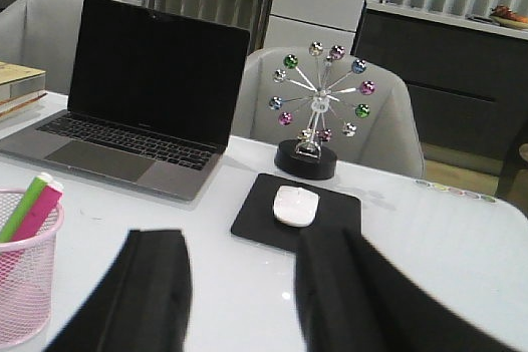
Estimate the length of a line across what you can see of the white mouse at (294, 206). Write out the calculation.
True size ≈ 5.5 cm
Endpoints: (274, 201), (315, 211)
Size in the image = √((315 - 274)² + (211 - 201)²) = 42 px
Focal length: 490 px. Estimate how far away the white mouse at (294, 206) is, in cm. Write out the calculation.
Depth = focal length · true size / size in the image = 490 · 5.5 / 42 = 64.2 cm
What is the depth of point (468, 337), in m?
0.073
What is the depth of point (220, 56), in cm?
82.8
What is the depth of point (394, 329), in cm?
7.6
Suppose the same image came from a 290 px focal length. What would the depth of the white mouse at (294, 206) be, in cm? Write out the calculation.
Depth = focal length · true size / size in the image = 290 · 5.5 / 42 = 38.0 cm
